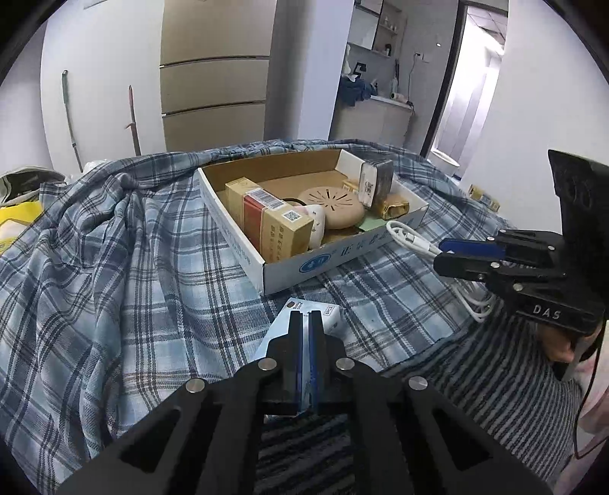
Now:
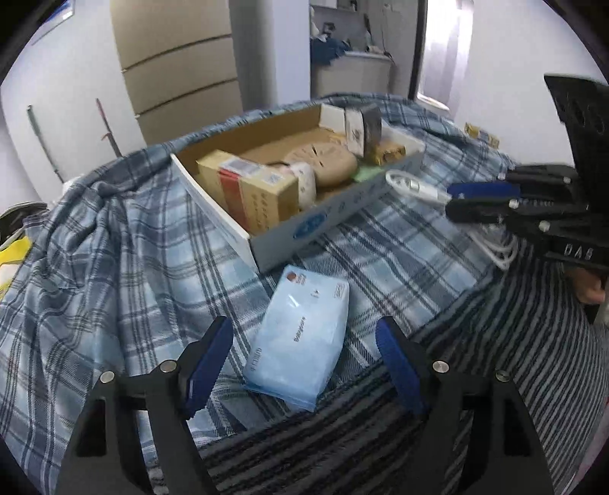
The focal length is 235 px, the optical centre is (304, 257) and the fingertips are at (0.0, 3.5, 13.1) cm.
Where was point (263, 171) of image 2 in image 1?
[284, 207]
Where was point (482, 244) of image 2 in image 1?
[461, 297]
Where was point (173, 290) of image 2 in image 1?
[182, 294]
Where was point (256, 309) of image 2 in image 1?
[256, 326]
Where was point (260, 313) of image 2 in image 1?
[259, 331]
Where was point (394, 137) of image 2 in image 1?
[401, 192]
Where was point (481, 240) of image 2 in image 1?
[462, 294]
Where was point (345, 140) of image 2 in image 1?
[356, 189]
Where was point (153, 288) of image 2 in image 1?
[163, 288]
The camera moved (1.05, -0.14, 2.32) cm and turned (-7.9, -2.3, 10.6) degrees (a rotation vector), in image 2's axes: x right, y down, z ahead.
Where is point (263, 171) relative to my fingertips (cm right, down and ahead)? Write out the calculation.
In image 1: (284, 207)
Lens distortion: too large to triangulate
Depth by eye ≈ 15.1 cm
Right of the camera ≈ -2.8 cm
Down from the camera ≈ -5.9 cm
From the fingertips = (right, down, depth) - fingertips = (-2.8, -5.9, 15.1) - (0.0, 3.5, 13.1) = (-2.8, -9.4, 2.0) cm
Between the fingers? no
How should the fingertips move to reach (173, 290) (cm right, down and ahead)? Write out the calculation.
In image 1: (182, 294)
Lens distortion: too large to triangulate
Depth by eye ≈ 15.5 cm
Right of the camera ≈ -9.8 cm
Down from the camera ≈ 2.5 cm
From the fingertips = (right, down, depth) - fingertips = (-9.8, 2.5, 15.5) - (0.0, 3.5, 13.1) = (-9.8, -1.0, 2.4) cm
Between the fingers? no
